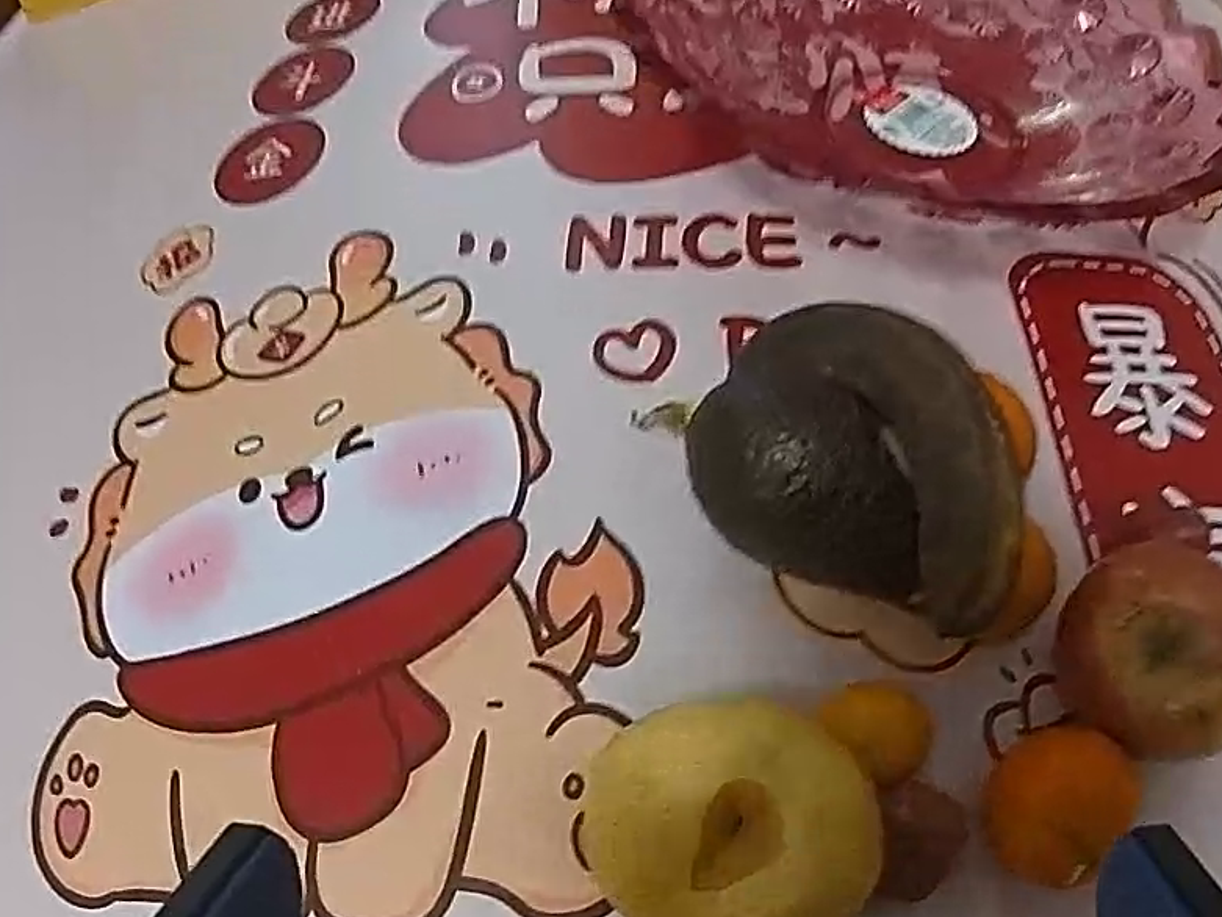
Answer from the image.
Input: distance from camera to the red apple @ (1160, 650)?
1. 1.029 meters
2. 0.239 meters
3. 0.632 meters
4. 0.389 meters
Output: 2
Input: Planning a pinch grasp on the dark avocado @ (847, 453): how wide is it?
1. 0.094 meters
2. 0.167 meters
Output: 1
